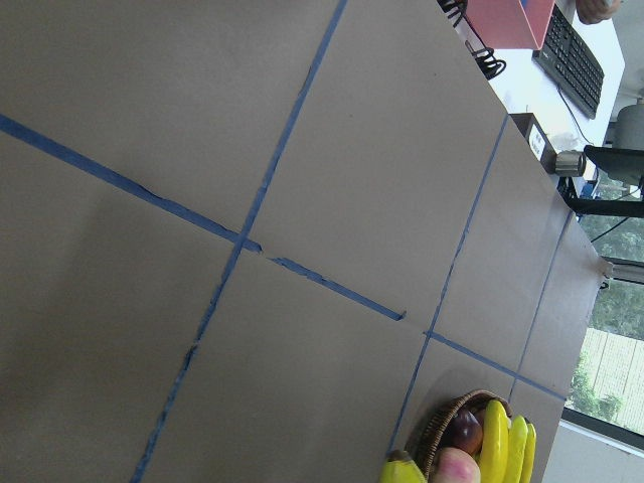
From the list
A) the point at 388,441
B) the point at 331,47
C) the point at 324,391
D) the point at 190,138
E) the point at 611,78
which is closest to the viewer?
the point at 190,138

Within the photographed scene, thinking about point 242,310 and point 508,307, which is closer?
point 242,310

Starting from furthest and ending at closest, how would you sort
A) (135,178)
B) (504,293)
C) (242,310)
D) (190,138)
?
(504,293)
(242,310)
(190,138)
(135,178)

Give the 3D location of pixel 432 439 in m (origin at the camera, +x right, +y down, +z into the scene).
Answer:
(0.168, 0.298, 0.716)

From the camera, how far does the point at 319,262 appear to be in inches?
21.11

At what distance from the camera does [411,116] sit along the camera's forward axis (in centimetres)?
61.4

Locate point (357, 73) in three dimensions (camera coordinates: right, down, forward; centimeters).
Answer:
(4.0, -19.4, 53.4)

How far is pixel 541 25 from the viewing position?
2.793ft

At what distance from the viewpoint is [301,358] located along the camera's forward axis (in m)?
0.538

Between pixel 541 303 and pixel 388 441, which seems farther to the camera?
pixel 541 303

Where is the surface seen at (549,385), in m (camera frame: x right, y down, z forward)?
(0.569, 0.355, 1.170)

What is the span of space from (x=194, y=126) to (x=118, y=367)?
0.214 meters

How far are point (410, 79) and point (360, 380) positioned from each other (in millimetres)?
398

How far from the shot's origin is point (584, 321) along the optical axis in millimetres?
1287

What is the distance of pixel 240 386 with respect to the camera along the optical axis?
1.584 ft

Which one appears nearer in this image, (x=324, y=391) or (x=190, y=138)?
(x=190, y=138)

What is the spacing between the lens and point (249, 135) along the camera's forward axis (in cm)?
44.5

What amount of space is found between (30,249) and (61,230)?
0.078 feet

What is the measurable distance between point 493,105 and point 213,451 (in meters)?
0.652

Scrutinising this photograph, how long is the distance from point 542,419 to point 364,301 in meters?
0.838

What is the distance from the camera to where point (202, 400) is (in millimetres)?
453

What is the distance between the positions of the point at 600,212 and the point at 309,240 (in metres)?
0.987

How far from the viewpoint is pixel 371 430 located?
0.657m
